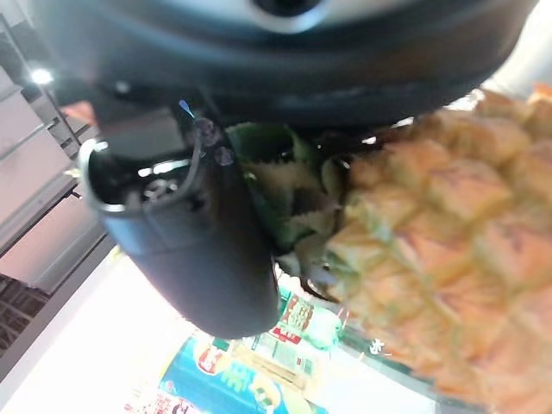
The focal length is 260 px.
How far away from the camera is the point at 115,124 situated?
53mm

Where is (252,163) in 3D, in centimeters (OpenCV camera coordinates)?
(-0.6, -1.5, 7.4)

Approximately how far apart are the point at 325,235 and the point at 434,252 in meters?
0.027

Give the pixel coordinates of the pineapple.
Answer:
[440,260]

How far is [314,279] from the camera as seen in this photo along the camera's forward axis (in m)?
0.081

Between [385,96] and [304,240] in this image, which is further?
[304,240]

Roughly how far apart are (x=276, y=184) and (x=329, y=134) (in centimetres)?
2.0

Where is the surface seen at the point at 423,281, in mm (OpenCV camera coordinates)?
(35, 16, 61)

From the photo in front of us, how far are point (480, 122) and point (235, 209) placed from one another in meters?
0.066

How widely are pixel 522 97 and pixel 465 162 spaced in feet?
1.368

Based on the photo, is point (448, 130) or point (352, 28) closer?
point (352, 28)

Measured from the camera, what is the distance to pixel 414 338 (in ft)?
0.219

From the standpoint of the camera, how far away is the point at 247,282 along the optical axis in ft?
0.251

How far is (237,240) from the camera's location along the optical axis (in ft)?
0.223

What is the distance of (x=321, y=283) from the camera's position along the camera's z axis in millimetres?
81

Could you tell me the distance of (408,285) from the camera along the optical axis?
0.064 metres

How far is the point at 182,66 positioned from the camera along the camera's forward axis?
0.157ft

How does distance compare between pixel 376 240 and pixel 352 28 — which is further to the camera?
pixel 376 240
